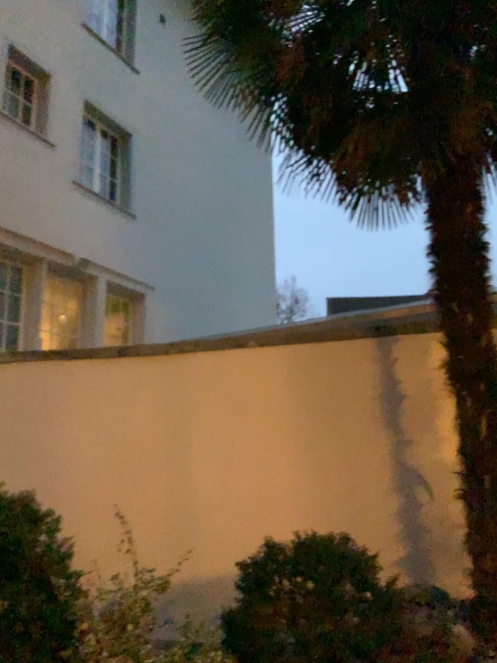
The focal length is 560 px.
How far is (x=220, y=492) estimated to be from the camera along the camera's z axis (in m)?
4.14

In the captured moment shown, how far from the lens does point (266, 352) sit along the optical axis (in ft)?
14.1

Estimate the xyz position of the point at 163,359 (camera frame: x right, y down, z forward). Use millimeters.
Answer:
(-687, 290, 4523)

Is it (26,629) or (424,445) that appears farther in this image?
(424,445)

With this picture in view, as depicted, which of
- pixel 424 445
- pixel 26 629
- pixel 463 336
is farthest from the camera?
pixel 424 445

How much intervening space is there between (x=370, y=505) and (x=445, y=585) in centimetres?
65

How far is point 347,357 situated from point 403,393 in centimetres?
48

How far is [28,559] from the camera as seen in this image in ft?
6.72

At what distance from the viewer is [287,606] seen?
7.76ft

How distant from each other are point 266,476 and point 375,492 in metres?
0.78

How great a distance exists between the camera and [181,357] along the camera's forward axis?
14.7 feet

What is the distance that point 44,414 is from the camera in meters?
4.69

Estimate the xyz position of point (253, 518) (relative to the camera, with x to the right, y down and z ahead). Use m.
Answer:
(0.05, 1.40, 4.00)

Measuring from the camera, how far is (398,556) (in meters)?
3.66

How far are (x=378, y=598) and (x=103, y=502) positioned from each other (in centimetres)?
257

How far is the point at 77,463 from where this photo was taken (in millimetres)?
4477

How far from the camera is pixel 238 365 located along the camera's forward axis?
4.35 meters

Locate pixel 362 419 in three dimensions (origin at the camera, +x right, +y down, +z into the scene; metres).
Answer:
(0.83, 0.69, 4.00)

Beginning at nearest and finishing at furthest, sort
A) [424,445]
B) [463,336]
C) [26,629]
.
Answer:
[26,629] → [463,336] → [424,445]

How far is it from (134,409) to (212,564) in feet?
4.41

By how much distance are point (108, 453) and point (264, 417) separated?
1302mm
